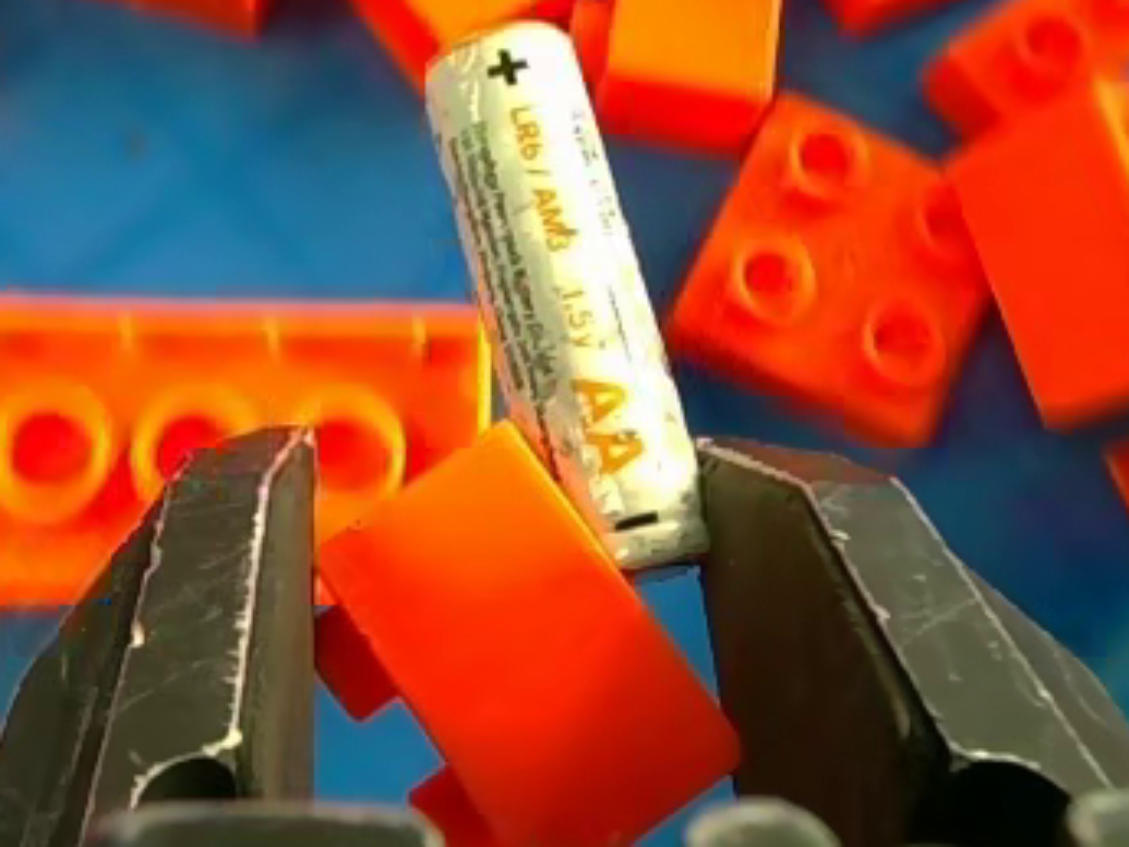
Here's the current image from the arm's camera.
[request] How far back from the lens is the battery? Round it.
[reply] ~11 cm
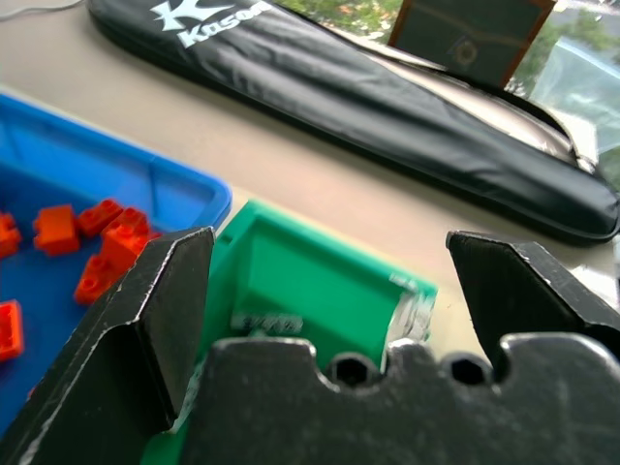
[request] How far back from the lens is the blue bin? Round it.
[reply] ~27 cm
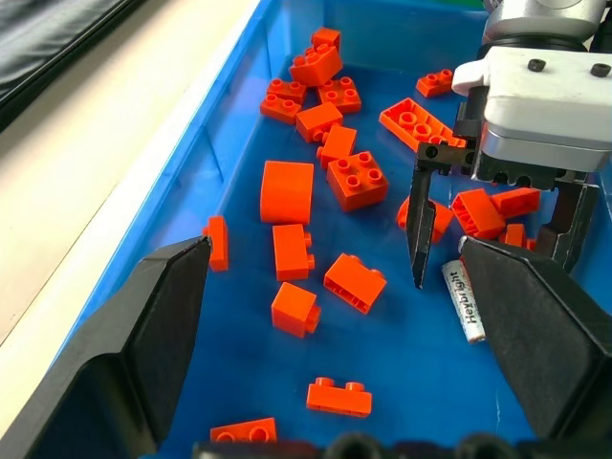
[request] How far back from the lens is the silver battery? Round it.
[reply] ~20 cm
